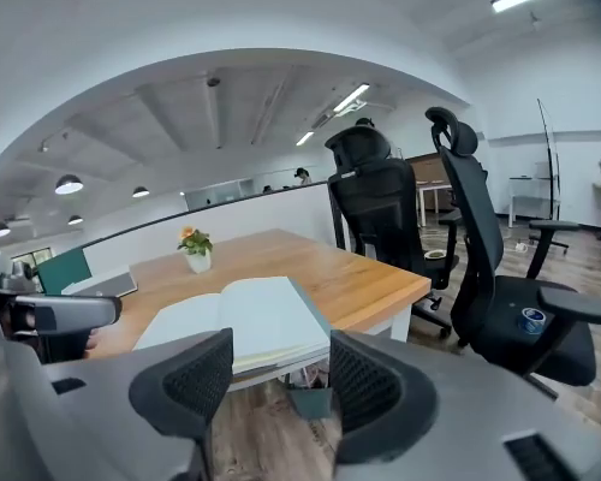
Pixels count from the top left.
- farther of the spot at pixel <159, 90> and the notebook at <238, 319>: spot at pixel <159, 90>
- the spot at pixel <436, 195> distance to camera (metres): 3.79
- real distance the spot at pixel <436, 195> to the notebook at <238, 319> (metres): 5.01
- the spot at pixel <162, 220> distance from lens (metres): 0.93
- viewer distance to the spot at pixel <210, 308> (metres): 0.30
